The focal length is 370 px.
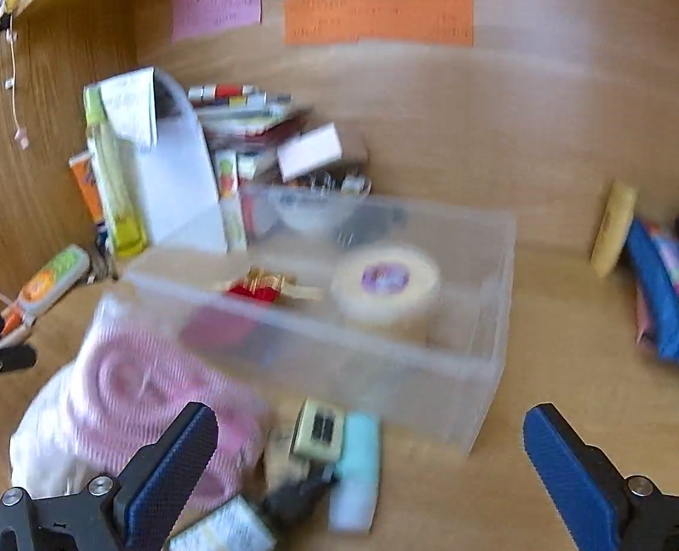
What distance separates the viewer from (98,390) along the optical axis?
0.438ft

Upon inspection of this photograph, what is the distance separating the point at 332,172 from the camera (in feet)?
1.249

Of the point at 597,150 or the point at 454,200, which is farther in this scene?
the point at 454,200

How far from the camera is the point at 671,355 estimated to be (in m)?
0.179

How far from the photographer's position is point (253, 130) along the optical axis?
1.066 feet

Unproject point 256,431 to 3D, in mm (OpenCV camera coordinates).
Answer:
(-48, 88, 192)

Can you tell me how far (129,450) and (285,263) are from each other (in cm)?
25.8

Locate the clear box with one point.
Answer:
[375, 315]

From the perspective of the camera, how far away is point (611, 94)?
0.852ft

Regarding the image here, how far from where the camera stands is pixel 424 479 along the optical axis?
17.9 centimetres

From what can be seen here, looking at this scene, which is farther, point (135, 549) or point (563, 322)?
point (563, 322)

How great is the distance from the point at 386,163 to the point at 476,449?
31.9 cm

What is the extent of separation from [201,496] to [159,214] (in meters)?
0.350

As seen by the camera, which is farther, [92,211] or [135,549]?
[92,211]

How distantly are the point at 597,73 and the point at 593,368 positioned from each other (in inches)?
11.18

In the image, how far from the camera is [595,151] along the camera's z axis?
0.984 feet

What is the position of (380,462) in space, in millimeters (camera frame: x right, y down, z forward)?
(22, 107, 191)

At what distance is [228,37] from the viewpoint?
38.3 centimetres
